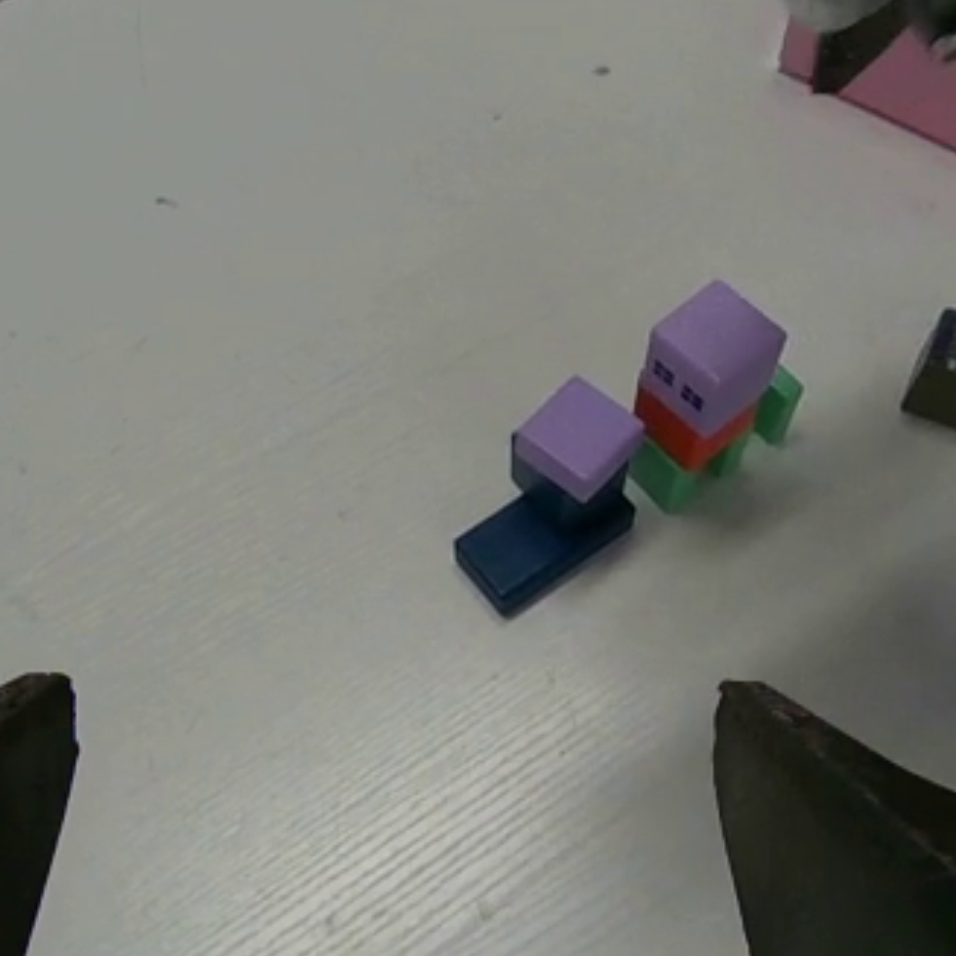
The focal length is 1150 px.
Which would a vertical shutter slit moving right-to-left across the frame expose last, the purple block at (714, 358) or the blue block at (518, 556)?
the blue block
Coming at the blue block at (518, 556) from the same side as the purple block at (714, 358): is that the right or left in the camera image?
right
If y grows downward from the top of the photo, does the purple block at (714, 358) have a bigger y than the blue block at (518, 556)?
no
